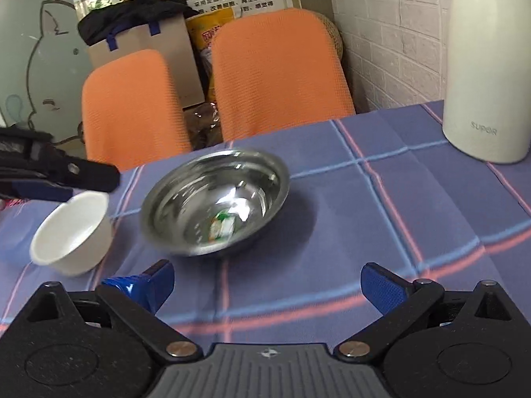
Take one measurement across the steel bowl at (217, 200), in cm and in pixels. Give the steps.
True size ≈ 13.9 cm
Edge pixels: (145, 235), (288, 171)
Size in pixels = √((288 − 145)² + (235 − 171)²) = 157 px
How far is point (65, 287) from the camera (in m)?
0.257
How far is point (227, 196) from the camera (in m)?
0.296
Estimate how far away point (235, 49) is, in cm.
76.0
